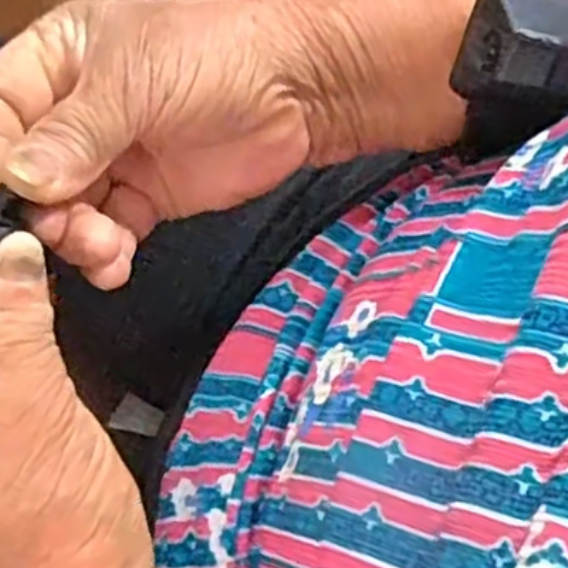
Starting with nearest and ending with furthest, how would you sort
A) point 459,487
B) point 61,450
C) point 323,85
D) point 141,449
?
1. point 459,487
2. point 61,450
3. point 323,85
4. point 141,449

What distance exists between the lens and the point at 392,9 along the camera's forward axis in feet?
0.915

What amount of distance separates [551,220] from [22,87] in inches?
6.51

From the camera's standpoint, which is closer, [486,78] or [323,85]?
[486,78]

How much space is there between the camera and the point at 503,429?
192 millimetres

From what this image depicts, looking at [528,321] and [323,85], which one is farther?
[323,85]

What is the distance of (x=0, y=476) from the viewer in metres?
0.219

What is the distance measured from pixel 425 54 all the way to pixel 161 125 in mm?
90

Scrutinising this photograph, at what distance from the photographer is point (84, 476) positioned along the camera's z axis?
0.228 m

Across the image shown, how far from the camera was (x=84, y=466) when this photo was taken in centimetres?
22.9

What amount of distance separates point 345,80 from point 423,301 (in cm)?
8.8

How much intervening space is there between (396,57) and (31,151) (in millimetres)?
120

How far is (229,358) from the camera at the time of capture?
0.308 m

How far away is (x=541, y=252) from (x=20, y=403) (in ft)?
0.457

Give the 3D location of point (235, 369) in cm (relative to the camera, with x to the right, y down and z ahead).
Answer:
(-1.7, 3.0, 30.5)

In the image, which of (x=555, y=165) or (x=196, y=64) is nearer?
(x=555, y=165)

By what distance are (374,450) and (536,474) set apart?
47mm

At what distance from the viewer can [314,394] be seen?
258mm

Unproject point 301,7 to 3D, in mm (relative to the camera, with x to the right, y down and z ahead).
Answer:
(6, -88, 277)

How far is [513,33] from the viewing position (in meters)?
0.240

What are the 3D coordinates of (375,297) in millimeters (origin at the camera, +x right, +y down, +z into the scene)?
(27, 4, 261)

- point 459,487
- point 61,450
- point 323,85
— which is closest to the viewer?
point 459,487

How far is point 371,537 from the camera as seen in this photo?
0.692 ft
